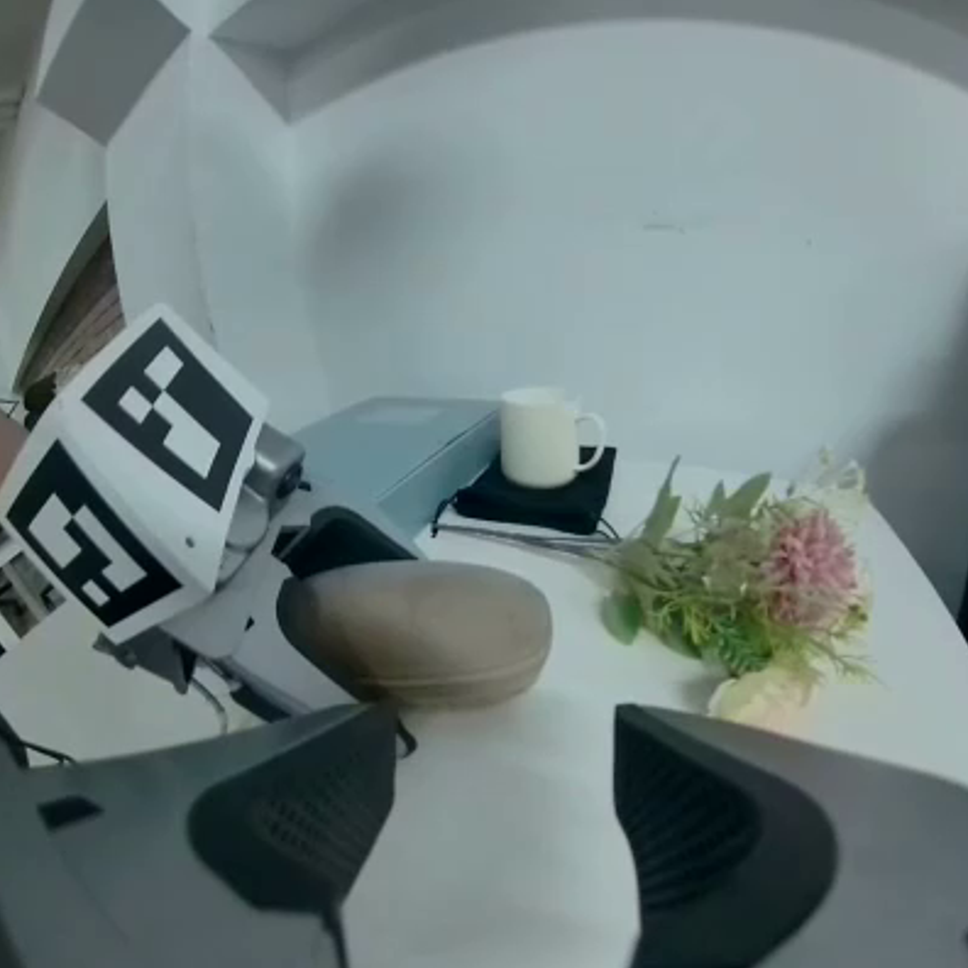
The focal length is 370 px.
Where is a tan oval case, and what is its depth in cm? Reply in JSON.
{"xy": [421, 629], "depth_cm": 16.3}
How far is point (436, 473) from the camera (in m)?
0.343
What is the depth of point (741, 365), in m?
0.395
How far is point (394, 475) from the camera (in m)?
0.306
